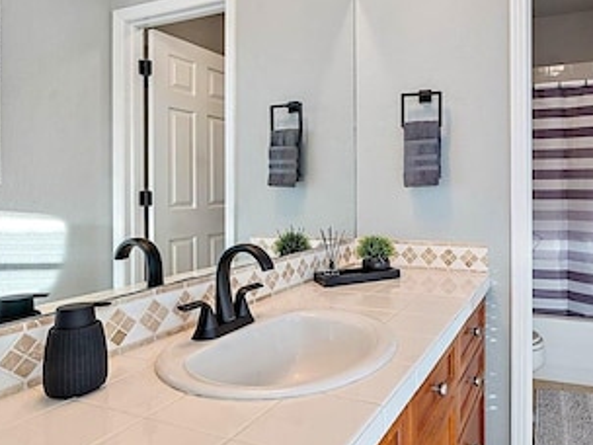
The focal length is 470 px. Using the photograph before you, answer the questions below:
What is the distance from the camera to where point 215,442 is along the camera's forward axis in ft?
2.25

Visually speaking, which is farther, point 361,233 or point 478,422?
point 361,233

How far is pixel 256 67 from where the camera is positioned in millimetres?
1566

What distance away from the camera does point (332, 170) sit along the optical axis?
1835 mm

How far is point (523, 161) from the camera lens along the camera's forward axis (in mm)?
1518

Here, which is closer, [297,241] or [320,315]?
[320,315]

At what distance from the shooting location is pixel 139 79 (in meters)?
1.17

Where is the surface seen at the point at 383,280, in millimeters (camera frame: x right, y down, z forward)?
(316, 196, 1629)

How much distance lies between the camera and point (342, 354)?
118cm

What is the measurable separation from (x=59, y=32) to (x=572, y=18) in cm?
322

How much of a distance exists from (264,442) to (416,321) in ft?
1.91

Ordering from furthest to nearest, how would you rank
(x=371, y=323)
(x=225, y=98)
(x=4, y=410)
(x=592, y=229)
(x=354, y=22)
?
(x=592, y=229) > (x=354, y=22) > (x=225, y=98) > (x=371, y=323) > (x=4, y=410)

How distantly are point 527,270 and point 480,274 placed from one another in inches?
6.6

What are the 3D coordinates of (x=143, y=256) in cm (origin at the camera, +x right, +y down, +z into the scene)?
(-31, 7, 117)

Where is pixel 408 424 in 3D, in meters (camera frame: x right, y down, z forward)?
(0.22, 0.38, 0.89)

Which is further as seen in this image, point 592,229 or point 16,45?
point 592,229

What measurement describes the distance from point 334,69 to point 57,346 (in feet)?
4.40

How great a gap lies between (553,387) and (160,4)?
8.36 ft

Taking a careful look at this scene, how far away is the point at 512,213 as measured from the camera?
1554 millimetres

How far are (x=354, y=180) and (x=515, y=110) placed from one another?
0.70m

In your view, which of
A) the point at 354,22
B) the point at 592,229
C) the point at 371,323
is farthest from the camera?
the point at 592,229

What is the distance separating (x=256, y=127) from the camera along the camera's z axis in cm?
158

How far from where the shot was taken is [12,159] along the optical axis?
0.97 m
